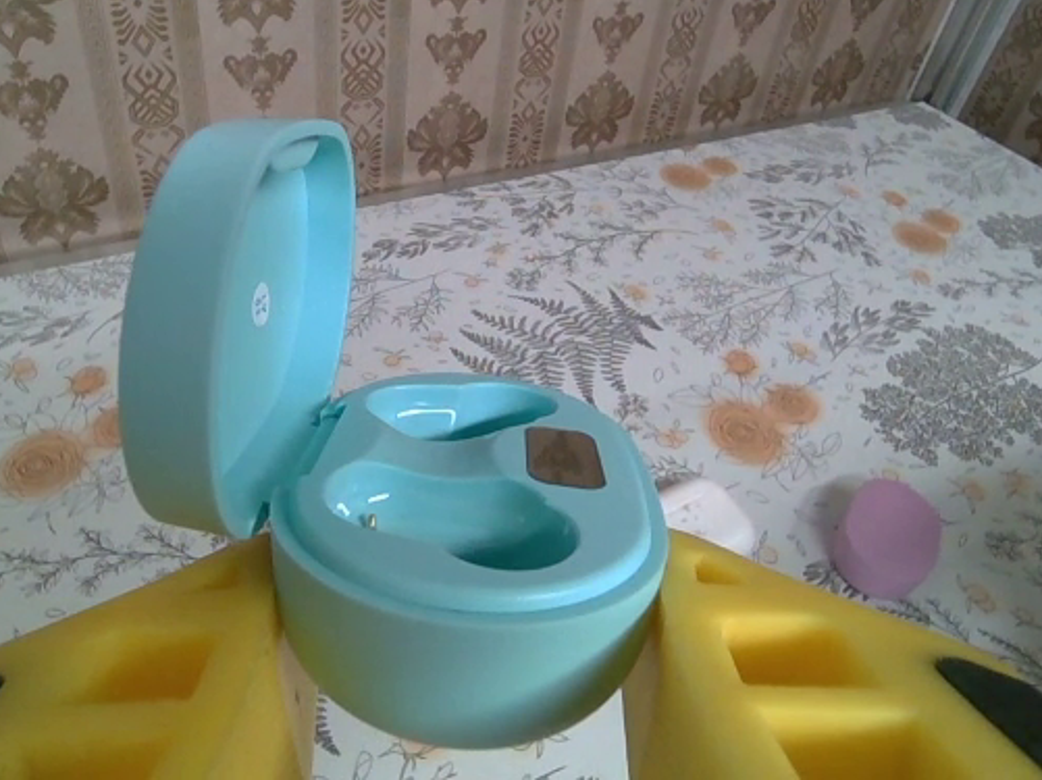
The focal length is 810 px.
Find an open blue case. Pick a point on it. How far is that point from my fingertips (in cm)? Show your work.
Where the fingertips would meet: pixel (465, 578), depth ≈ 9.4 cm
Open blue case: pixel (475, 573), depth ≈ 6.8 cm
Ahead = object depth − fingertip depth = 6.8 − 9.4 = -2.6 cm
Right of the fingertips ≈ 0.0 cm
Down from the fingertips ≈ -1.0 cm
Total distance = √(ahead² + right² + down²) = √((-2.6)² + 0.0² + (-1.0)²) = 2.8 cm
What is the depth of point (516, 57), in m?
0.616
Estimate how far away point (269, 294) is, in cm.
9.9
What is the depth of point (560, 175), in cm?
64.2
